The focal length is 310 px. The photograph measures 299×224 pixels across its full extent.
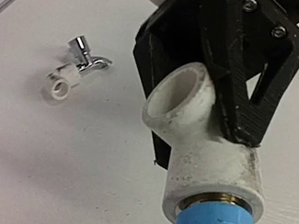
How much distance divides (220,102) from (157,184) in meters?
0.314

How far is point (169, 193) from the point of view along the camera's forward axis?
0.105m

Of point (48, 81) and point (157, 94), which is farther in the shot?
point (48, 81)

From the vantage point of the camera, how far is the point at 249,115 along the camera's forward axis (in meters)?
0.112

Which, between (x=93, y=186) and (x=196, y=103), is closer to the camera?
(x=196, y=103)

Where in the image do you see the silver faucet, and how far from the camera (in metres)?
[84, 56], 0.494 metres

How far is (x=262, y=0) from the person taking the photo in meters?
0.135

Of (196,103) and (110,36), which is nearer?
(196,103)

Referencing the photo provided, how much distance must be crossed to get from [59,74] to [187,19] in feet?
1.123

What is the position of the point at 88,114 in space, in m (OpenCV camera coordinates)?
(-0.092, 0.004, 0.472)

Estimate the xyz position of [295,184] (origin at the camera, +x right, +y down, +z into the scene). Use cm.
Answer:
(21.2, 10.9, 41.6)

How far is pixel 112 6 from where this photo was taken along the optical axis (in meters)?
0.635

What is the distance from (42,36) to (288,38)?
52.3 centimetres

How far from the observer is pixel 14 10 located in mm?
618

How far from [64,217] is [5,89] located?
24.5 cm

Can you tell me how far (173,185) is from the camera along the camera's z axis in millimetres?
105

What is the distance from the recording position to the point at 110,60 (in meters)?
0.538

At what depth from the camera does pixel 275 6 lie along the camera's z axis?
5.47 inches

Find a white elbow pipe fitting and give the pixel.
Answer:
(204, 153)
